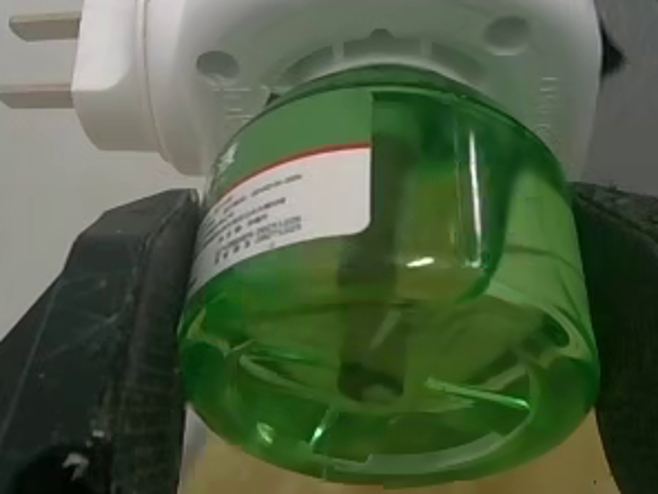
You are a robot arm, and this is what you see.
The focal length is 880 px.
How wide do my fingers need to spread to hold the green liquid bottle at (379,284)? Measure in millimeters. Roughly 36 millimeters.
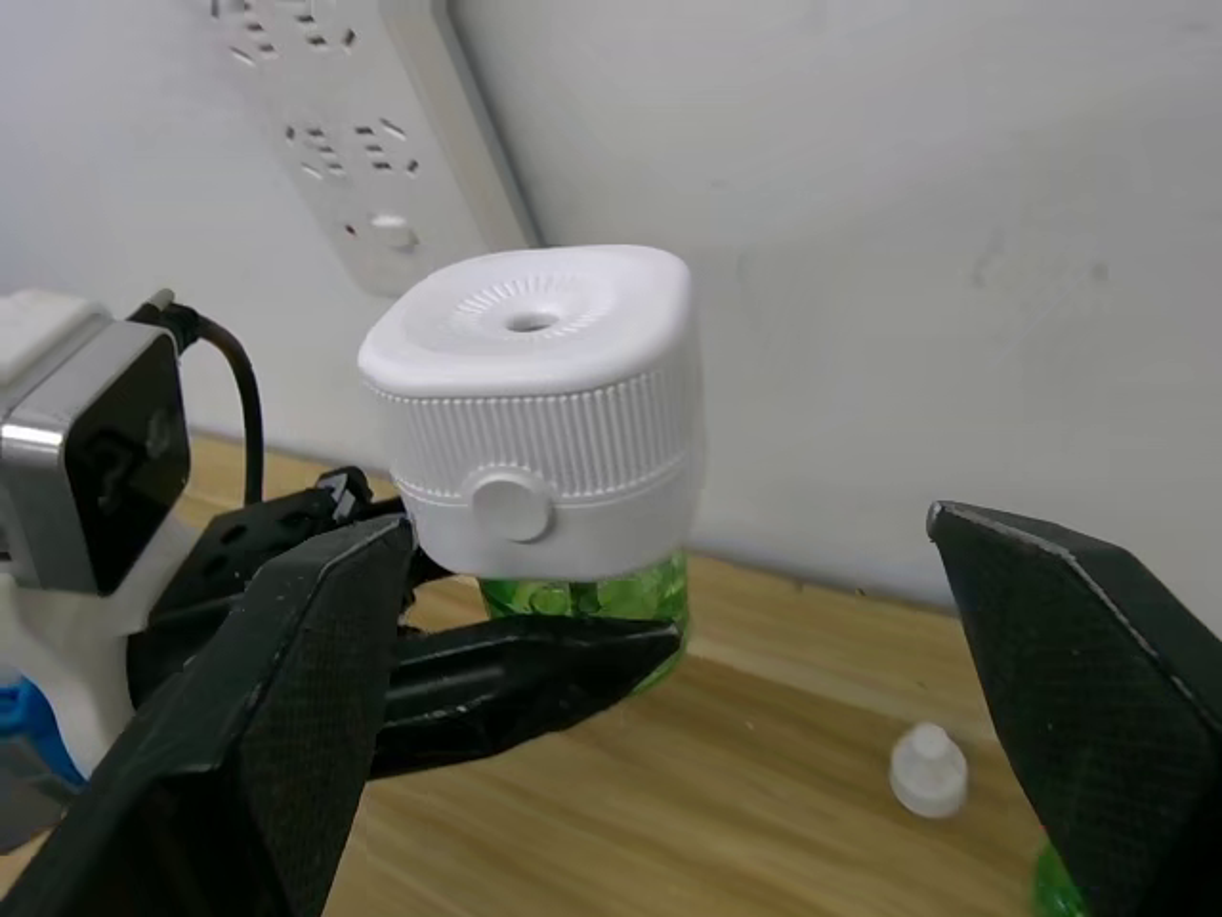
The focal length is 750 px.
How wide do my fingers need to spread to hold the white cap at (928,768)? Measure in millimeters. Roughly 27 millimeters.
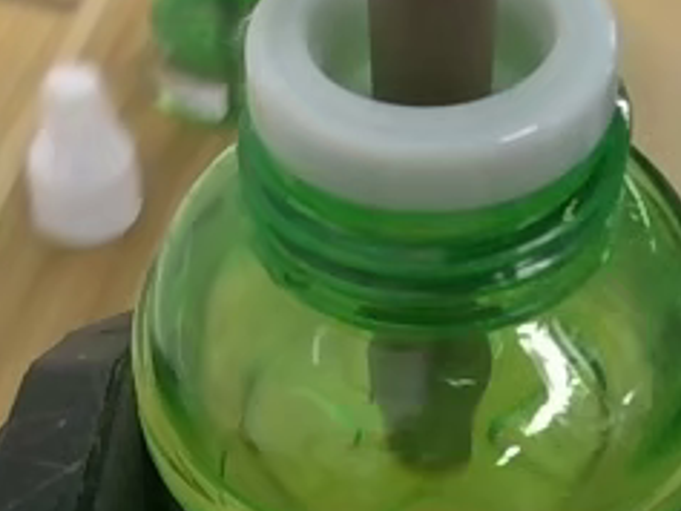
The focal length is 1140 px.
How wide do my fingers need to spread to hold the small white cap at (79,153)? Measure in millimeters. Roughly 26 millimeters.
